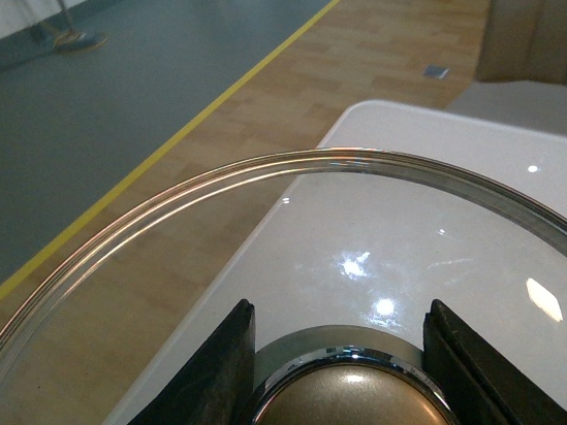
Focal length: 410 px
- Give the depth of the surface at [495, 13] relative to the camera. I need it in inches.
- It's about 43.3 inches away.
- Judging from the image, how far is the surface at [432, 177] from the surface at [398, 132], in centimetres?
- It's about 44.2 centimetres.
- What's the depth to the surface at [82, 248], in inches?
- About 6.0 inches from the camera.
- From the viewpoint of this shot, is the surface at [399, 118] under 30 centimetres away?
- No.
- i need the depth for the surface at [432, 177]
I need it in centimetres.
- 16.4 centimetres from the camera.
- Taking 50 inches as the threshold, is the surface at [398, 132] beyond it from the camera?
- No.
